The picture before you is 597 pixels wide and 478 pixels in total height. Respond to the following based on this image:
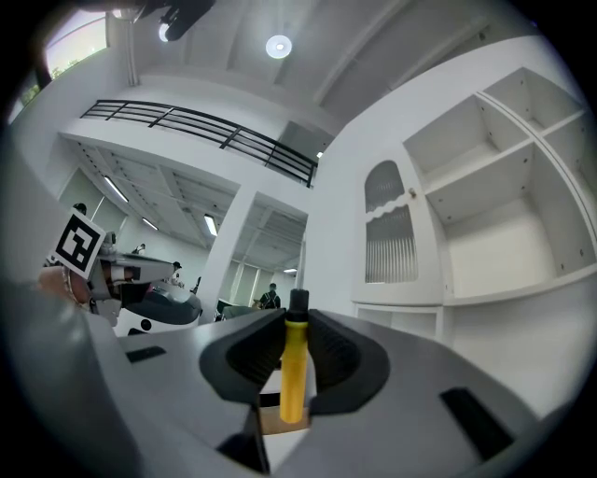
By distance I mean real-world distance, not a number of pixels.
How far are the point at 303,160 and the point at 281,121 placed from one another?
1486 millimetres

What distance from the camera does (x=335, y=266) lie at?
1.003 metres

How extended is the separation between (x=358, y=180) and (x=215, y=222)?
2881 millimetres

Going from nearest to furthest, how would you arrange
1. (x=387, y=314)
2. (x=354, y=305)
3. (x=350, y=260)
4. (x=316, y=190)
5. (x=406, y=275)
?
(x=406, y=275)
(x=354, y=305)
(x=387, y=314)
(x=350, y=260)
(x=316, y=190)

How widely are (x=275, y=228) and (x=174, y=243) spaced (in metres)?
4.751

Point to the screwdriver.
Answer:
(294,370)

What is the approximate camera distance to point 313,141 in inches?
126.89

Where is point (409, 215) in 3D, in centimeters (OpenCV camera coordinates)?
(33.5, -7.7, 36.6)

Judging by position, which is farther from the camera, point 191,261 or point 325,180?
point 191,261

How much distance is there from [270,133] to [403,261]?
132.00 inches

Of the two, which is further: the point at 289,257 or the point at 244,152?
the point at 289,257

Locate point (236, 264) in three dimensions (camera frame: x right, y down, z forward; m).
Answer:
(-2.990, 1.139, 6.172)

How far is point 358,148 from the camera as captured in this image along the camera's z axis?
127.0 centimetres

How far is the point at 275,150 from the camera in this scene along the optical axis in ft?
7.325

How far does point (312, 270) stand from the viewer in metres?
1.292

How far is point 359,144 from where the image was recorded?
1280 millimetres

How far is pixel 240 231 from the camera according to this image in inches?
58.25

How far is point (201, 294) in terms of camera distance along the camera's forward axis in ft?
3.644
